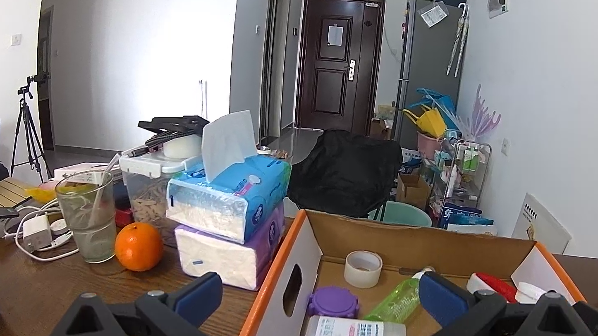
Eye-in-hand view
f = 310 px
(1) Once the picture is rotated 180 degrees, which would have the smaller top-origin y pixel value, the orange at (139, 246) or the purple lid?
Solution: the purple lid
(2) After flipping this image so left swaps with right, is the orange at (139, 246) on the right or left?
Solution: right
(3) Would cropping away the right half of the photo leave the orange at (139, 246) in it?
Solution: yes
(4) To move the view from the purple lid over to the box stand stacked tissue packs, should the frame pan right or left?
Solution: left
(5) Interpolating halfway from the box stand stacked tissue packs toward the purple lid, is the new point to the right or left of where you started?
Solution: right
